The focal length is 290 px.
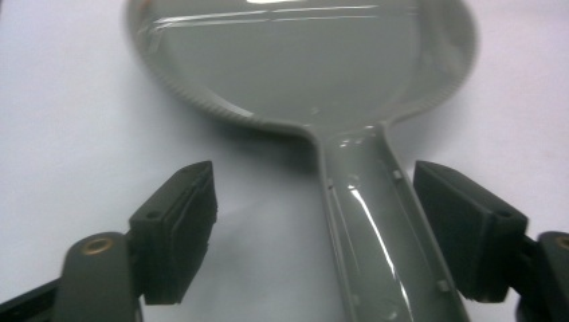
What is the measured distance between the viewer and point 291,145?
141mm

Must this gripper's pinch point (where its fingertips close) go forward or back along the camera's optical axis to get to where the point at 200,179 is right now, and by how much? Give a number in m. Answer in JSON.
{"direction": "back", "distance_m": 0.028}

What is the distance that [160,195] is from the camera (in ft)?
0.246

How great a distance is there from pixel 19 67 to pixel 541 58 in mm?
314

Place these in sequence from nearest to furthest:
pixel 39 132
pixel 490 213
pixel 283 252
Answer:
pixel 490 213, pixel 283 252, pixel 39 132

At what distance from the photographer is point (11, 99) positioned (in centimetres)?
15.3

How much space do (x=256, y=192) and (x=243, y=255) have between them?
2.8 centimetres

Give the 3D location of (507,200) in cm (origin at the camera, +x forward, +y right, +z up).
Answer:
(13.0, 10.0, -1.8)

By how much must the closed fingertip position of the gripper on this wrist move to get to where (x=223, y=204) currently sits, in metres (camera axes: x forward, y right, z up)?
(0.012, -0.036, -0.011)

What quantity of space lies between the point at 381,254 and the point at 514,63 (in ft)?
0.589

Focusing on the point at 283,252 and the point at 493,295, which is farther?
the point at 283,252

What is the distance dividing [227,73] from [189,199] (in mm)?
101

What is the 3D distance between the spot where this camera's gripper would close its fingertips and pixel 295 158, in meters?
0.026

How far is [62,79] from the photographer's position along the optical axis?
6.38 inches

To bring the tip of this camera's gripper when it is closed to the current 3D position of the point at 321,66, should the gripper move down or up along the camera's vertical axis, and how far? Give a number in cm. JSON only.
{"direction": "up", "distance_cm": 6.1}

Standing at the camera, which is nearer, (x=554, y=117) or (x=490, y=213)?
(x=490, y=213)

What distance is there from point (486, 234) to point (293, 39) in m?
0.149

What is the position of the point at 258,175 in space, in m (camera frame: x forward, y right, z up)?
(0.133, -0.012, -0.006)

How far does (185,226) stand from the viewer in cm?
7.3

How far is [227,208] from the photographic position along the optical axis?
0.124m

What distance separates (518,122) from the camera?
0.154 m

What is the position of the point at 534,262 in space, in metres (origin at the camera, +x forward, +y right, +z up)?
(0.060, 0.052, -0.021)

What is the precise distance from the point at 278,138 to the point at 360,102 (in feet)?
0.147

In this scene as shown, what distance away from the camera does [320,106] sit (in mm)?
142

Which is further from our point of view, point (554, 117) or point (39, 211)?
point (554, 117)

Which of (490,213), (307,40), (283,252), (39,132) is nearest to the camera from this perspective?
(490,213)

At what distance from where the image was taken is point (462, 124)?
15.3 centimetres
